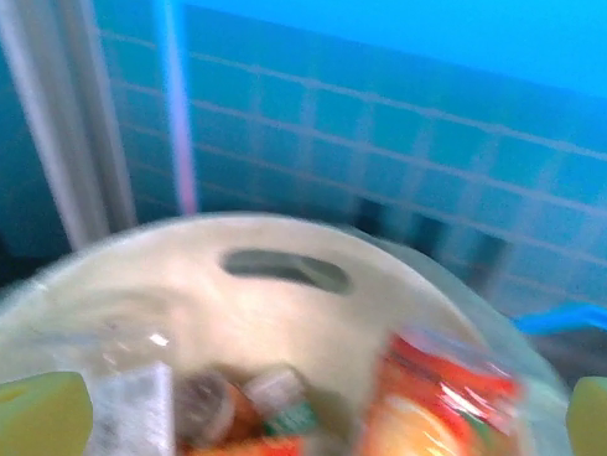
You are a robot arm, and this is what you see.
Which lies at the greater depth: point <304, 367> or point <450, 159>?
point <304, 367>
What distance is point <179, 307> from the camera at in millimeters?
340
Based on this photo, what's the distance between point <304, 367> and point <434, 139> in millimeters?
207
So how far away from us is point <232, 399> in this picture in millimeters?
364
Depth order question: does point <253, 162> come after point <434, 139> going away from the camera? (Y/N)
Y
